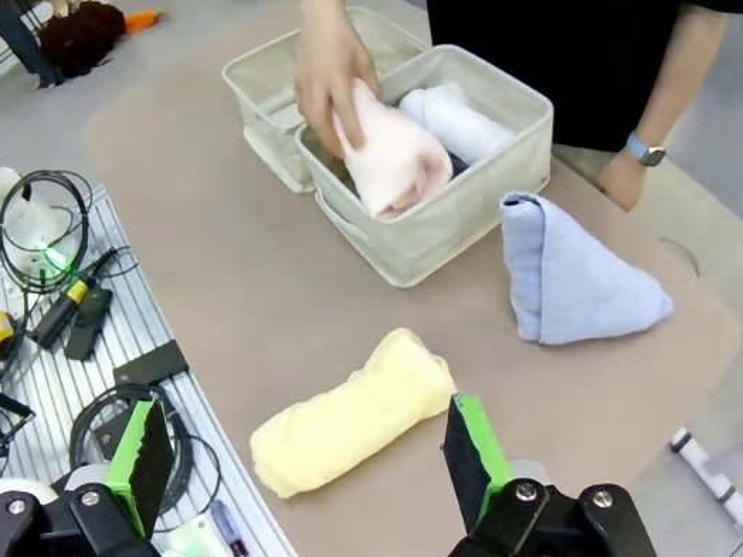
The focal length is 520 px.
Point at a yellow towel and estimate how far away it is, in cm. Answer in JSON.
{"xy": [309, 444], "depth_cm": 49.8}
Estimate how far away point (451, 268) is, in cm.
64.6
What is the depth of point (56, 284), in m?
0.970
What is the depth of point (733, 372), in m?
1.197
